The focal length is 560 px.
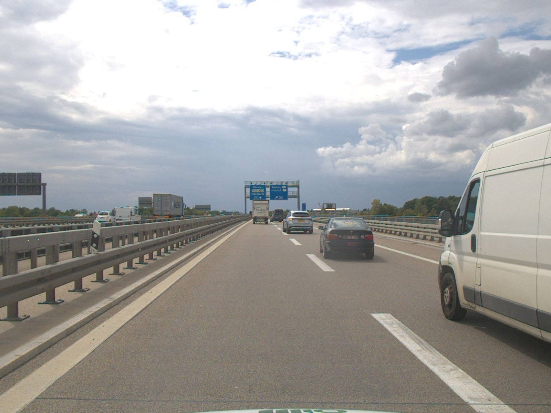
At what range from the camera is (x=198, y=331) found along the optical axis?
713 centimetres

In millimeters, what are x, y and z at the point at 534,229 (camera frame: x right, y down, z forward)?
(2665, 227, 5732)

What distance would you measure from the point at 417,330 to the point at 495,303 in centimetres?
108

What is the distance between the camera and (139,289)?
1078 centimetres

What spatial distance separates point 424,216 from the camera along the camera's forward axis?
1336 inches

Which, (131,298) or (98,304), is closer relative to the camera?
(98,304)

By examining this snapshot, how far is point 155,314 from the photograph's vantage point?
8.20 m

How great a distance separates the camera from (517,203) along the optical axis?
6.14m

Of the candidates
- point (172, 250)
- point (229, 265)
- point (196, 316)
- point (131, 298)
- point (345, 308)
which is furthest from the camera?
point (172, 250)

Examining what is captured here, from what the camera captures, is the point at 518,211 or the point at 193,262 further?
the point at 193,262

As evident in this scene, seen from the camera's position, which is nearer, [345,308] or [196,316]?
[196,316]

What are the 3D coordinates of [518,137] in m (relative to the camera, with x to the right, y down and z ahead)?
(2.77, -0.75, 6.35)

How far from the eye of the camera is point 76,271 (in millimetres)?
8642

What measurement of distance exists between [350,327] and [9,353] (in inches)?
162

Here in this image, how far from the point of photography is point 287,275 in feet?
43.9

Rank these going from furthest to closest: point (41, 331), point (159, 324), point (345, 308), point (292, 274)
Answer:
point (292, 274), point (345, 308), point (159, 324), point (41, 331)

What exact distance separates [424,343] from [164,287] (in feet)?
19.5

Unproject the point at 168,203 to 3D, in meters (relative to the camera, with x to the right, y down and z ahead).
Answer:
(-14.95, -0.34, 77.85)

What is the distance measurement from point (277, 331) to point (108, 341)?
6.84 ft

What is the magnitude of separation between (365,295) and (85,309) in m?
5.00

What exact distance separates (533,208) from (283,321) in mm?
3536

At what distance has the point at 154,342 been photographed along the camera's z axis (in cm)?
647

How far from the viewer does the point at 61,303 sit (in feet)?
28.1
